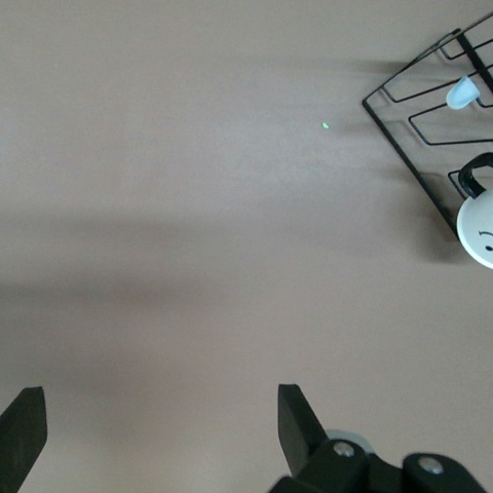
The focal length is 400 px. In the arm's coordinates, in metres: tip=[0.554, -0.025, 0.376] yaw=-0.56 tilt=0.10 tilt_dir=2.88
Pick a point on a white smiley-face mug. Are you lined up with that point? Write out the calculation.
White smiley-face mug: at (486, 216)
Going straight down, the gripper lands at: (203, 251)
Gap right in the image ~ 0.286 m
Gap up in the image ~ 0.053 m
Image right, in the arm's axes = (cos(yaw), sin(yaw)) = (cos(-0.56), sin(-0.56)) = (0.847, -0.531)
Image up, in the arm's axes = (-sin(yaw), cos(yaw)) = (0.531, 0.847)
Move = gap right * image right + gap up * image up = 0.286 * (0.847, -0.531) + 0.053 * (0.531, 0.847) = (0.270, -0.107) m
New position = tip + move = (0.554, -0.025) + (0.270, -0.107) = (0.824, -0.132) m
Length of the move = sqrt(0.270**2 + (-0.107)**2) = 0.290 m
Lined up (within 0.02 m)? 0.290 >= 0.02, so no
